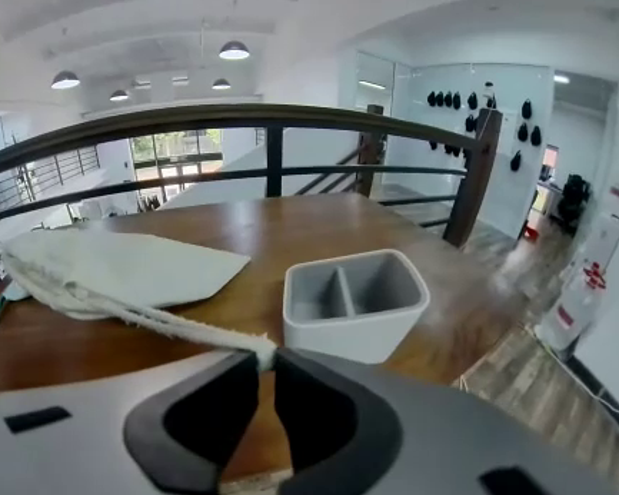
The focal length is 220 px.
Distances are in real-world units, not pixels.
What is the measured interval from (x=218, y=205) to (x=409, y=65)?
471.4 cm

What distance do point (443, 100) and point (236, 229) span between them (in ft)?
14.329

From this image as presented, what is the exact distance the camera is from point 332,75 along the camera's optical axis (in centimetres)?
293.6

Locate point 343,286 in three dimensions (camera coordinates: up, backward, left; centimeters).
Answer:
(-3.9, -21.8, -3.5)

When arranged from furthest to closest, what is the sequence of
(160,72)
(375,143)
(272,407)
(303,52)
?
(160,72) → (303,52) → (375,143) → (272,407)

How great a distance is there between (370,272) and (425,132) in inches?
42.18

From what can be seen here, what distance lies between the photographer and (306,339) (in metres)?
0.174

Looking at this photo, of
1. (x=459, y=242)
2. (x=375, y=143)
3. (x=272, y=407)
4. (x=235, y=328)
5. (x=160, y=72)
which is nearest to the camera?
(x=272, y=407)

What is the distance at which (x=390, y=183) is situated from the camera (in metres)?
4.421

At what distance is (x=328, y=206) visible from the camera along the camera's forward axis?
0.604m

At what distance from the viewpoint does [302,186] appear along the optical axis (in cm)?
248.3

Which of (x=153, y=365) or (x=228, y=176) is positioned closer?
(x=153, y=365)

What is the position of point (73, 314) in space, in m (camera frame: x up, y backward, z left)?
(-0.096, -0.176, 0.308)

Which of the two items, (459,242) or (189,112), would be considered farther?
(459,242)

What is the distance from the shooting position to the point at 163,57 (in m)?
3.308

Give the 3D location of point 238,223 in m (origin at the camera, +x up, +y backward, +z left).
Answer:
(0.054, -0.466, 0.161)

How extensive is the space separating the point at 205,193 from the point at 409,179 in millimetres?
3823

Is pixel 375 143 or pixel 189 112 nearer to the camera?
pixel 189 112

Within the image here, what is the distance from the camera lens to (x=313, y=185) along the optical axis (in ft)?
8.134

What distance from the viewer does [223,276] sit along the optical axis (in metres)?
0.301

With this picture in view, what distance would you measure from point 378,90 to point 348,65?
93.9cm

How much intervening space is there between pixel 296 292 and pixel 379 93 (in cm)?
459.5

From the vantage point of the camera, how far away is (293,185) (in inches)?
95.93
